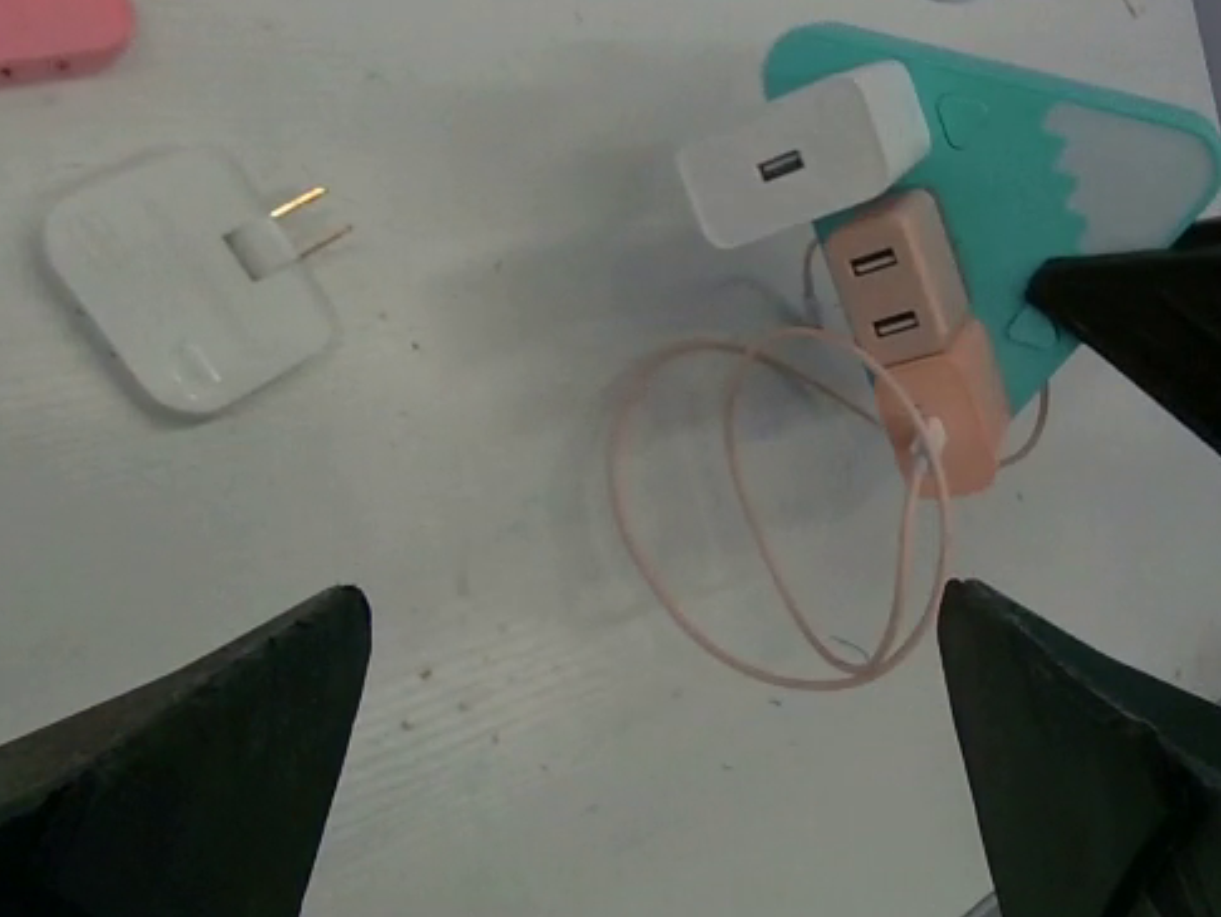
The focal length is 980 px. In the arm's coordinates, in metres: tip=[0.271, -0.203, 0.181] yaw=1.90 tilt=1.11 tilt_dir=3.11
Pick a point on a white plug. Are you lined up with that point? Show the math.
White plug: pixel (835, 141)
Spot straight below the gripper: (335, 586)
Gap right in the picture: about 0.078 m
Gap up in the picture: about 0.110 m
Picture right, in the arm's axes = (cos(yaw), sin(yaw)) = (cos(1.90), sin(1.90)) = (-0.323, 0.946)
Picture up, in the arm's axes = (-sin(yaw), cos(yaw)) = (-0.946, -0.323)
Move = gap right * picture right + gap up * picture up = 0.078 * (-0.323, 0.946) + 0.110 * (-0.946, -0.323) = (-0.129, 0.038) m
Target = tip + move = (0.271, -0.203) + (-0.129, 0.038) = (0.142, -0.165) m
Length of the move = sqrt((-0.129)^2 + 0.038^2) = 0.134 m
Lined up (within 0.02 m)? 0.134 >= 0.02, so no
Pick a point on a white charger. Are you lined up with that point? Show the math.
White charger: pixel (167, 247)
Spot straight below the gripper: (335, 586)
Gap right in the picture: about -0.053 m
Gap up in the picture: about 0.088 m
Picture right, in the arm's axes = (cos(yaw), sin(yaw)) = (cos(1.90), sin(1.90)) = (-0.323, 0.946)
Picture up, in the arm's axes = (-sin(yaw), cos(yaw)) = (-0.946, -0.323)
Move = gap right * picture right + gap up * picture up = -0.053 * (-0.323, 0.946) + 0.088 * (-0.946, -0.323) = (-0.066, -0.079) m
Target = tip + move = (0.271, -0.203) + (-0.066, -0.079) = (0.205, -0.282) m
Length of the move = sqrt((-0.066)^2 + (-0.079)^2) = 0.103 m
Lined up (within 0.02 m)? 0.103 >= 0.02, so no
